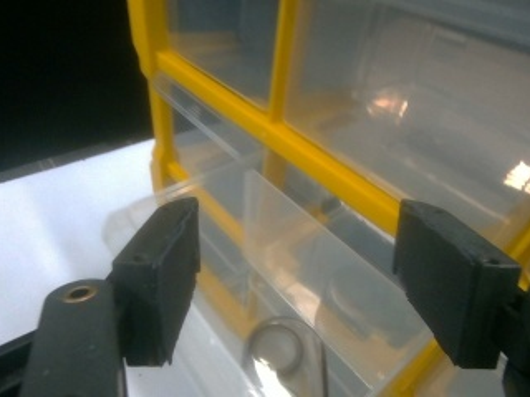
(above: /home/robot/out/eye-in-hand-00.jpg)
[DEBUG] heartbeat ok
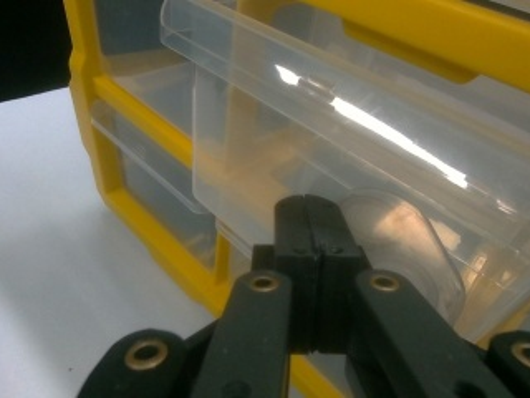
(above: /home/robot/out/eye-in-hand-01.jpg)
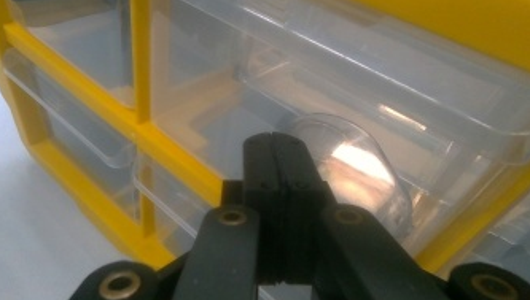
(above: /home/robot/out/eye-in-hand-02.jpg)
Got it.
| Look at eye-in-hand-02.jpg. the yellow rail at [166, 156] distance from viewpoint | 0.15 meters. |
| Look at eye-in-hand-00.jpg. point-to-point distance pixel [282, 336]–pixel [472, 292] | 0.13 meters. |
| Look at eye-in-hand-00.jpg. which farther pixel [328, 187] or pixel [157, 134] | Pixel [157, 134]. |
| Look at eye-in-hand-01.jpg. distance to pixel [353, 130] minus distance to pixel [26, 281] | -0.16 meters. |
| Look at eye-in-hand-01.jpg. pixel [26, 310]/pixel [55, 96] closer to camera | Pixel [26, 310]. |
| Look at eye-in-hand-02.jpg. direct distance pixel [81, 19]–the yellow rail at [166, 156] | 0.08 meters. |
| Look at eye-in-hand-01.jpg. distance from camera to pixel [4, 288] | 0.24 meters. |
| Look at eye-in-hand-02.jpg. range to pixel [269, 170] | 0.09 meters. |
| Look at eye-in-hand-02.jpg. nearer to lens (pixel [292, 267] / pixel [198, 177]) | Pixel [292, 267]. |
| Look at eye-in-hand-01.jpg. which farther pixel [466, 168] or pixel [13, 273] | Pixel [13, 273]. |
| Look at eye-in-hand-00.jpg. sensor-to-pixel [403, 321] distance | 0.17 meters. |
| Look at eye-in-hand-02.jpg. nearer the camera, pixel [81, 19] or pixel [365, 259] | Pixel [365, 259]. |
